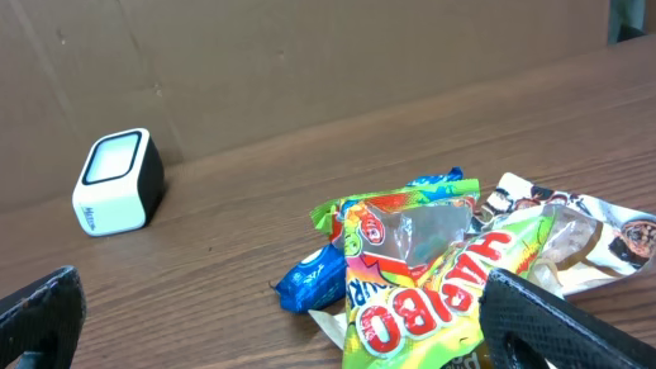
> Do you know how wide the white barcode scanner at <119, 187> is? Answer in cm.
11.4 cm
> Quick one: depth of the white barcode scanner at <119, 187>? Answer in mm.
496 mm
